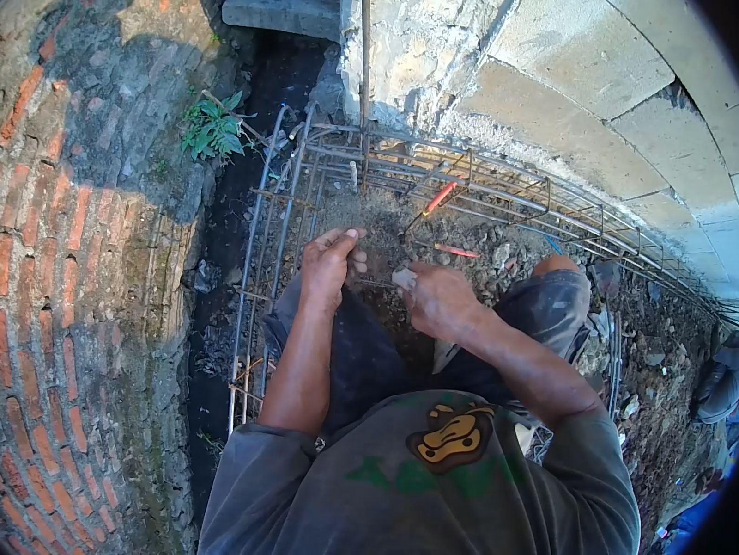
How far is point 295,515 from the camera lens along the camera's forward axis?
0.168 metres

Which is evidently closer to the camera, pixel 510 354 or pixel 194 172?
pixel 510 354

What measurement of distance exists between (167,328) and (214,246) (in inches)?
14.08

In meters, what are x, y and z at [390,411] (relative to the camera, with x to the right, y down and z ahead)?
(0.031, 0.178, 0.352)

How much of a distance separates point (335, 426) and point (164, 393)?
0.724m

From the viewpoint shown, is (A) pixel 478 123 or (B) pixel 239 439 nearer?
(B) pixel 239 439

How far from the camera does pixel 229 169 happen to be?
37.93 inches

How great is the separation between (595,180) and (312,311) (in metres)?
0.715

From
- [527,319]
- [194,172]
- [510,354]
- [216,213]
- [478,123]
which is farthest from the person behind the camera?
[216,213]

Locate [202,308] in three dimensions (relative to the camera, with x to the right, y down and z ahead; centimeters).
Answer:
(-61.4, 12.0, 92.2)

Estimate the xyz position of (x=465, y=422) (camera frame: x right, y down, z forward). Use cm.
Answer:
(11.6, 16.9, 29.1)

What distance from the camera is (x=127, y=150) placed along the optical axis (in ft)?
1.545

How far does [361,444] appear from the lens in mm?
285

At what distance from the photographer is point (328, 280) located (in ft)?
1.138

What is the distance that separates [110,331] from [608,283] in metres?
1.587

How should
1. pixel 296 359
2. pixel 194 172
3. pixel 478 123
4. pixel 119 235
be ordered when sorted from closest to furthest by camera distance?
1. pixel 296 359
2. pixel 478 123
3. pixel 119 235
4. pixel 194 172

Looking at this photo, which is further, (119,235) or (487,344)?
(119,235)

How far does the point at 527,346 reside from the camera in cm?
28.6

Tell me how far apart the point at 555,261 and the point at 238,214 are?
96.7cm

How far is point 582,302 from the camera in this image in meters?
0.354

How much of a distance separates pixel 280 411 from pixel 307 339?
103mm

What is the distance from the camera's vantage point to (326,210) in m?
0.705

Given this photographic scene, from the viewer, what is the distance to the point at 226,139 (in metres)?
0.694
